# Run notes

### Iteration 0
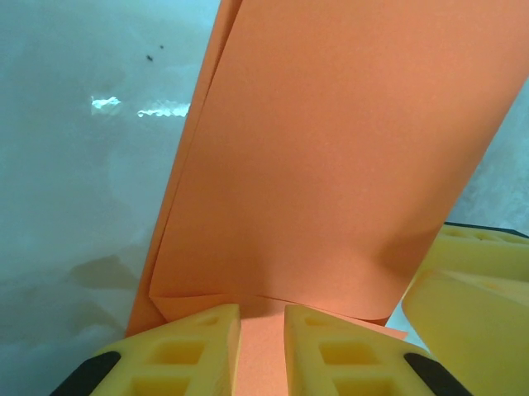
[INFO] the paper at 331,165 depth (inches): 3.3
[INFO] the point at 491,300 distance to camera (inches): 2.6

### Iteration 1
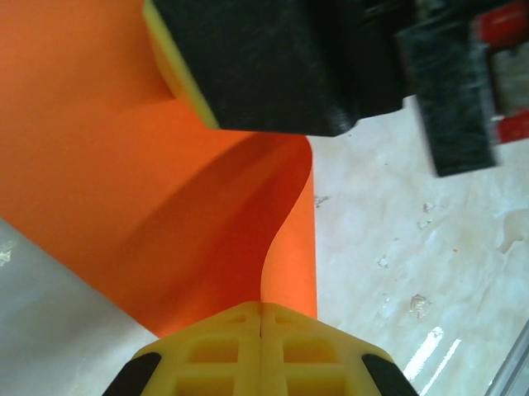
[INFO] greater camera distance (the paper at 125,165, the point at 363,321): point at 363,321
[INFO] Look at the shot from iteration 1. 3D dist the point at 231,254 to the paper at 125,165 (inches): 2.1

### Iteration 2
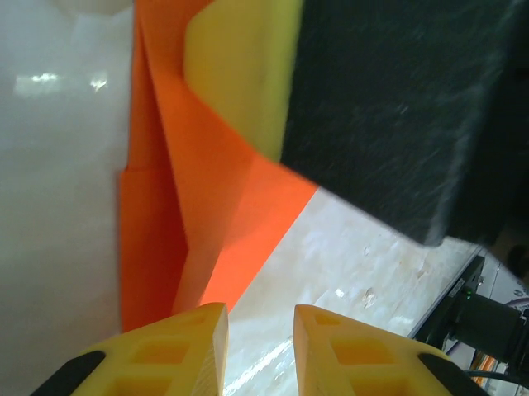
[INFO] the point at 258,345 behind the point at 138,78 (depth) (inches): 2.6
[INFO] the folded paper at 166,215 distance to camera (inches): 3.7

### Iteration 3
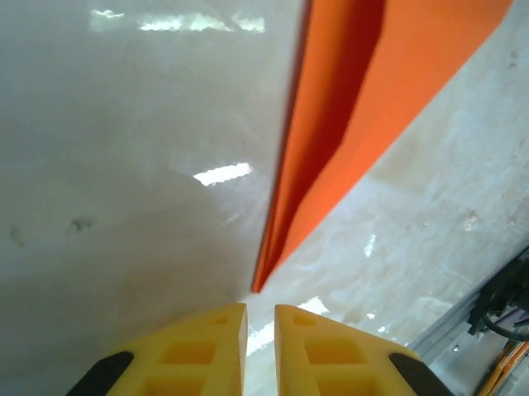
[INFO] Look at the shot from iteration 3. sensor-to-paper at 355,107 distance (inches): 3.6

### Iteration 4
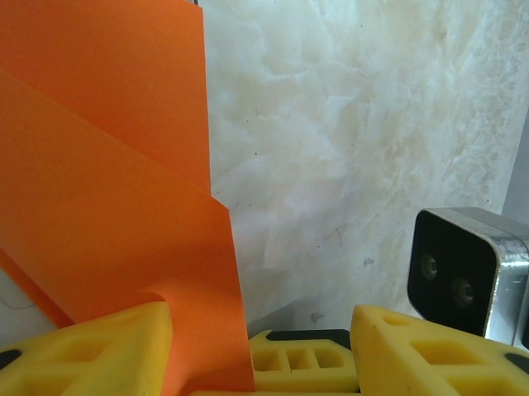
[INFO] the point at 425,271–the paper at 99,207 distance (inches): 4.3
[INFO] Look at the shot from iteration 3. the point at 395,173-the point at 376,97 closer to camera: point at 376,97

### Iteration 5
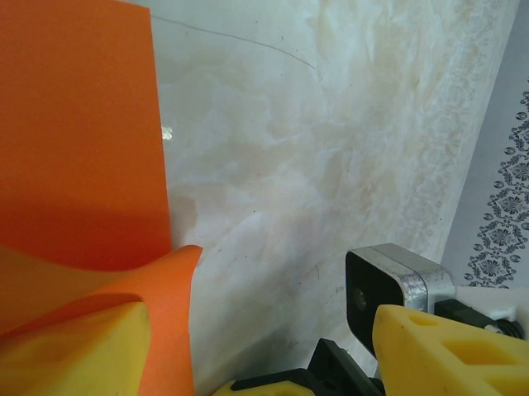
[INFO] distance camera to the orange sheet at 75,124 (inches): 2.6
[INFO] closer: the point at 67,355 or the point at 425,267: point at 67,355
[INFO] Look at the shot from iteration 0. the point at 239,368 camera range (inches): 3.9
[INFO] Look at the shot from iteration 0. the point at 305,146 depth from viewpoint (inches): 3.2
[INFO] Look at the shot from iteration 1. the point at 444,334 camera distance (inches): 7.9
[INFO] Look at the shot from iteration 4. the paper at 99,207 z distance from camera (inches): 3.1
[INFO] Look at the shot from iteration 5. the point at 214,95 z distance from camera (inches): 3.8
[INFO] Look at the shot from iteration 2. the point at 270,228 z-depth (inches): 5.0
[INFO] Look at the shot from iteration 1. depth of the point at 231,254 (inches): 5.2
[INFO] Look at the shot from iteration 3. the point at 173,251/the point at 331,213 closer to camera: point at 173,251
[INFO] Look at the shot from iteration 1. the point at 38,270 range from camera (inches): 3.9
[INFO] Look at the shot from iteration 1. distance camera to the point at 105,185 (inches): 4.3
